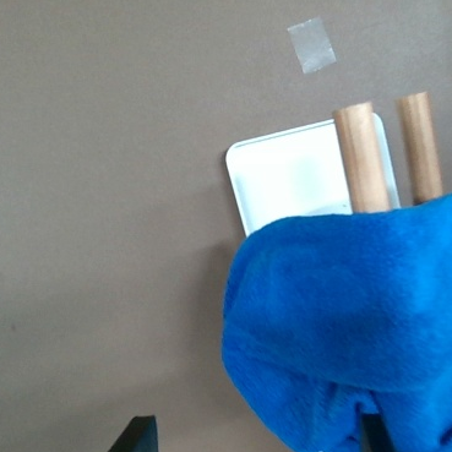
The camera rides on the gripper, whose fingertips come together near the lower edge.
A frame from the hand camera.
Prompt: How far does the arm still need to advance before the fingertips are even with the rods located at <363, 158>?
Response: Roughly 2.1 cm ahead of the tips.

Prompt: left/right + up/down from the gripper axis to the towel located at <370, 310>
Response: It's 4.2 cm to the right and 3.9 cm up.

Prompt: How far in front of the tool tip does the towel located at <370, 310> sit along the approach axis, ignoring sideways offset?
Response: About 2.5 cm, forward only.

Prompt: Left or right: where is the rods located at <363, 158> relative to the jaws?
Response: The rods located at <363, 158>? right.

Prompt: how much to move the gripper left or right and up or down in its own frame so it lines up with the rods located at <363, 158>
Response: To line the gripper up with the rods located at <363, 158> in its own frame, it should move 3.8 cm to the right and 9.7 cm up.

